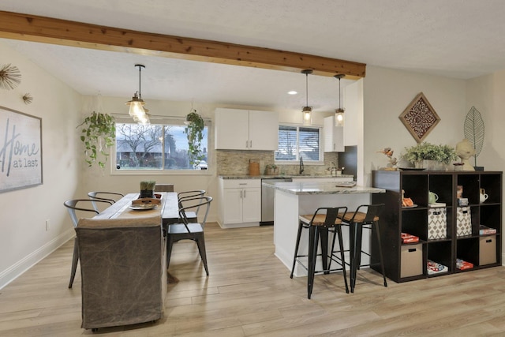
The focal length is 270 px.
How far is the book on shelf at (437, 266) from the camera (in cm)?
288.7
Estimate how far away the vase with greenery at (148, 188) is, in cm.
295.1
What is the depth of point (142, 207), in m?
2.486
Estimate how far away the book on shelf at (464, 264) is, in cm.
298.6
